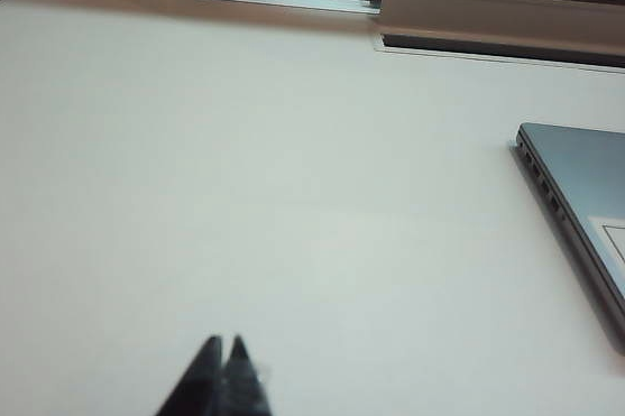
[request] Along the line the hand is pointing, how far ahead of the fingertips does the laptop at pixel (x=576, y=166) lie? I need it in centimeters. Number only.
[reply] 27.5
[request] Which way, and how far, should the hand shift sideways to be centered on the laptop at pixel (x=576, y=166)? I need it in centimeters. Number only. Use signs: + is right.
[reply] 23.7
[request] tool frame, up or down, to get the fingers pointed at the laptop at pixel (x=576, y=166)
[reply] down
